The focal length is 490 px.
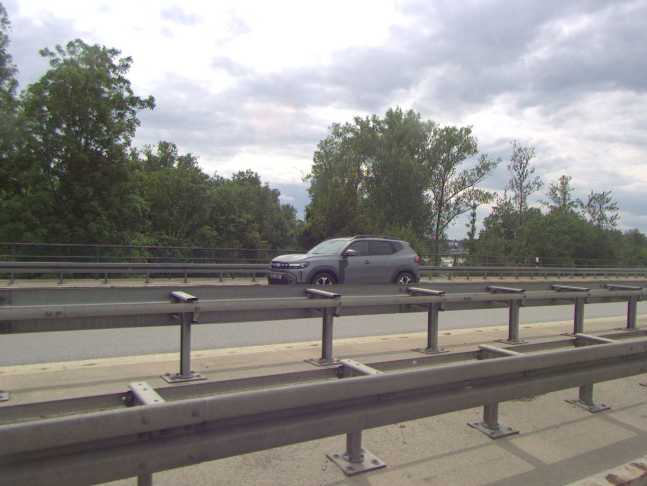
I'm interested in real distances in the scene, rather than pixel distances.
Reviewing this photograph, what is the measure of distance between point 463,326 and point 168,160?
122ft

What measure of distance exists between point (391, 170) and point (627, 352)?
63.1 metres

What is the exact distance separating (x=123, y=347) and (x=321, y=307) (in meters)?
2.20

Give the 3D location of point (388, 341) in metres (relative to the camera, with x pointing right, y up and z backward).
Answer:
(0.70, -1.03, -5.38)

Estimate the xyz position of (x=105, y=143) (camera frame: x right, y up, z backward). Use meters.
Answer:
(-10.11, 4.42, -22.29)

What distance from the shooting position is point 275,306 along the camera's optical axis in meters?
4.57

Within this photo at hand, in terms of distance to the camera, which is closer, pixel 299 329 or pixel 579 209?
pixel 299 329

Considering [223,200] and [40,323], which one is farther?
[223,200]

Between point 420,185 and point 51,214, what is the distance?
52.5 meters

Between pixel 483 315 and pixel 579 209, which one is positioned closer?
pixel 483 315

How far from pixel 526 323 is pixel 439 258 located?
733 cm

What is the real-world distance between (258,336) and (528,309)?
6271 millimetres

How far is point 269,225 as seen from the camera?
203 feet

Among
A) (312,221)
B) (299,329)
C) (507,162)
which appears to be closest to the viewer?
(299,329)

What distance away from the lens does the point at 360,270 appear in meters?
12.6

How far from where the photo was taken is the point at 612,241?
230 feet

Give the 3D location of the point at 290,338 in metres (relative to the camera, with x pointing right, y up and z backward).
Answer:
(-0.40, -1.09, -5.83)

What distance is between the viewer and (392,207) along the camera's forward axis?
6563 cm

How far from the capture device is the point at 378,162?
219ft

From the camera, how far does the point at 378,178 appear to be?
69470 millimetres

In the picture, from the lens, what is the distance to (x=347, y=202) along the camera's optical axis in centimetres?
3357

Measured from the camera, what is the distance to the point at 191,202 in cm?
3630

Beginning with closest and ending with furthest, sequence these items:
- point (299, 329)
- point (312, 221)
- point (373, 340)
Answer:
point (373, 340), point (299, 329), point (312, 221)
